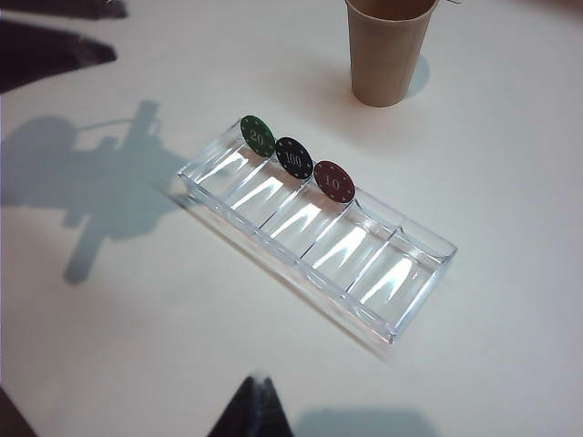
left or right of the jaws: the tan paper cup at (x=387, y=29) Measured against the claw, the tan paper cup at (x=387, y=29) lies right.
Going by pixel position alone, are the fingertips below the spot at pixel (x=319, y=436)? No.
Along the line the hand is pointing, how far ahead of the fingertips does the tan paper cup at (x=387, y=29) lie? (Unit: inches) The forward offset of the tan paper cup at (x=387, y=29) from the gripper's fingertips along the gripper's axis is 10.8in.
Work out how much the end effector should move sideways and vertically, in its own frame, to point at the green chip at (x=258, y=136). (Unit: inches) To center the green chip at (x=258, y=136) on the tool axis, the gripper moves 1.1in to the left and 1.6in down.
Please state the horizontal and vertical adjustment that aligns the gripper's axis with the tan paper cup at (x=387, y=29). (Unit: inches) Aligning the claw with the tan paper cup at (x=387, y=29) in the gripper frame takes 2.8in to the right and 1.5in up.
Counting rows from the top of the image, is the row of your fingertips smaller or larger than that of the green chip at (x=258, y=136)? The row number is larger for the fingertips.
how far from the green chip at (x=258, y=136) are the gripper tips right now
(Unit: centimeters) Distance from the claw tips to the green chip at (x=258, y=136) is estimated at 27.3cm.
